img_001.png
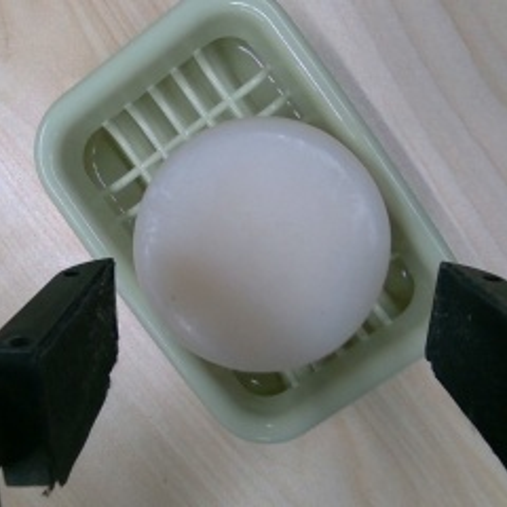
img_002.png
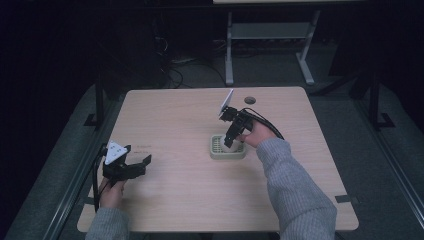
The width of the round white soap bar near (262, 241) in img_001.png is 64mm.
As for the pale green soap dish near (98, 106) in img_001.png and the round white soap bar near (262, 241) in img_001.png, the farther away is the pale green soap dish.
